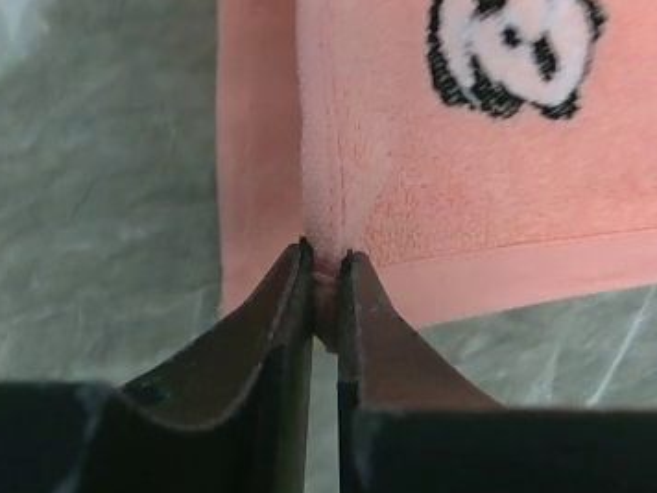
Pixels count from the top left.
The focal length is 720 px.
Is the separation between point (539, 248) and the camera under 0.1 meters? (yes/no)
no
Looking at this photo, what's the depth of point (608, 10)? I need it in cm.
The depth is 21.1 centimeters.
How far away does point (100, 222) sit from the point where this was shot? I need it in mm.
Around 187 millimeters.
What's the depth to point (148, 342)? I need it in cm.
I'd say 20.6 centimeters.
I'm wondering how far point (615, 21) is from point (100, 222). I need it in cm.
Just about 16.2 centimeters.
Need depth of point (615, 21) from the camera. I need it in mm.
That's 213 millimeters.
